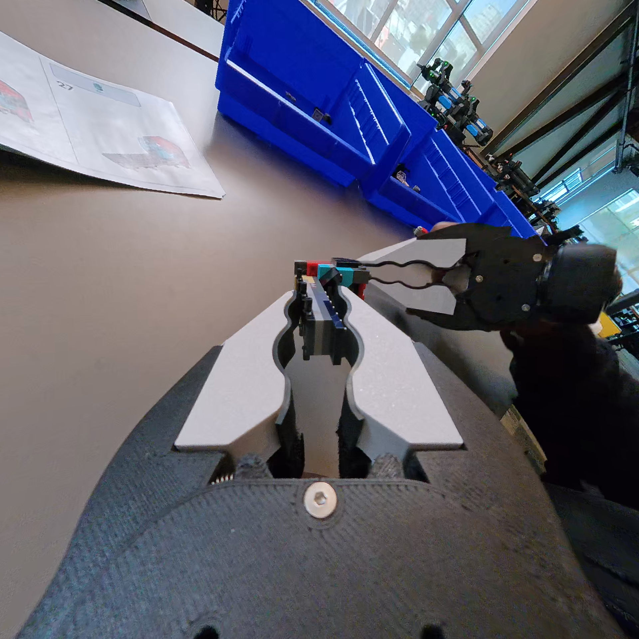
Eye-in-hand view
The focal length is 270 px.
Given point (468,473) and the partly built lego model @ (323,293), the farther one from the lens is the partly built lego model @ (323,293).
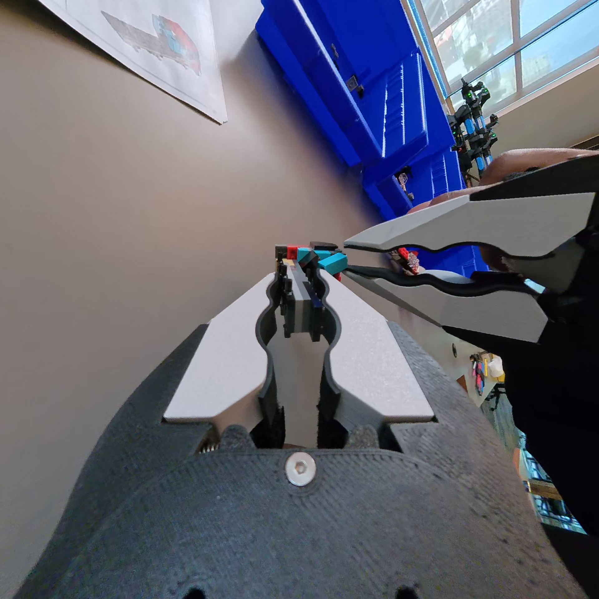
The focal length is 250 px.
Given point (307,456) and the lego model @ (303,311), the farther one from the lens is the lego model @ (303,311).
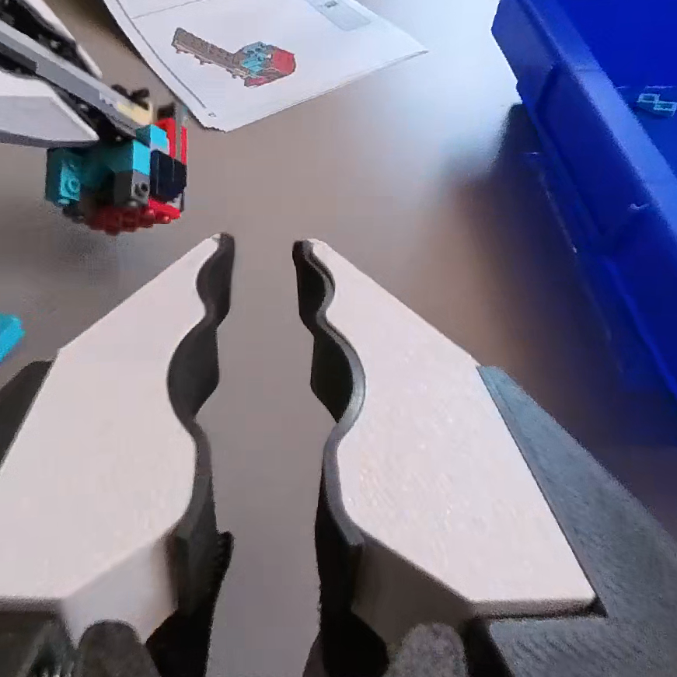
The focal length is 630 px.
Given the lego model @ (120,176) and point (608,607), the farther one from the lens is the lego model @ (120,176).
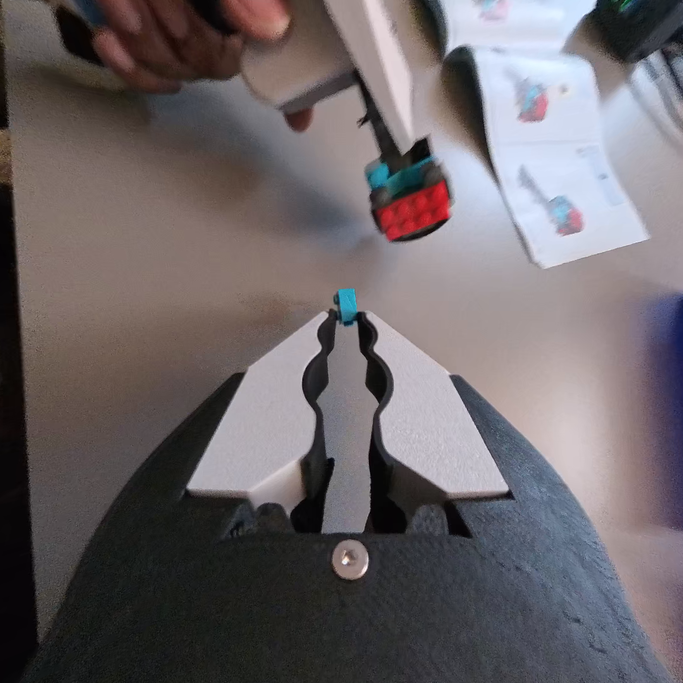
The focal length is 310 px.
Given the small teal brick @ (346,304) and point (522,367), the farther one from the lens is point (522,367).
